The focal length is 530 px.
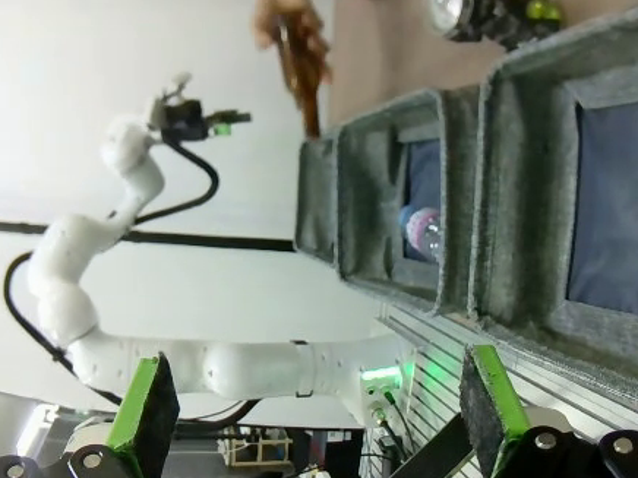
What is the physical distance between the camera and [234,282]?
1.502 meters

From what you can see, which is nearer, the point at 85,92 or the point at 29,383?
the point at 85,92

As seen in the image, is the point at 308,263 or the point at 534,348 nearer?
the point at 534,348

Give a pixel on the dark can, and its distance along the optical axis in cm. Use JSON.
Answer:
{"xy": [477, 5], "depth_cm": 38.4}

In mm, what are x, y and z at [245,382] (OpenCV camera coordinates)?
(-134, 264, 950)

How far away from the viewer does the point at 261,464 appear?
3201 mm

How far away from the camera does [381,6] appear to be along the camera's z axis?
2.847ft

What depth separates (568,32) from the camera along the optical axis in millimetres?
315

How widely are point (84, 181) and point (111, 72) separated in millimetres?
335

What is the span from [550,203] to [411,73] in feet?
1.282

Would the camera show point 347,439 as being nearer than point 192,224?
No

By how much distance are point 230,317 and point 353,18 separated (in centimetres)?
93.7

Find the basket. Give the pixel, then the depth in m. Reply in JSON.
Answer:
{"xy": [528, 218], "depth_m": 0.420}

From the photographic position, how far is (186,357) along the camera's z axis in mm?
926

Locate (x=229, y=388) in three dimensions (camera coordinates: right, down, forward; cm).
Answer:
(-16.2, 27.3, 93.8)

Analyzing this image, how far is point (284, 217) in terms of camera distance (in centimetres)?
151.6

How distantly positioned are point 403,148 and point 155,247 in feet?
2.935

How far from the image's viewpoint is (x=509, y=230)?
0.413 metres

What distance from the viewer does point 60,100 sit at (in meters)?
1.380
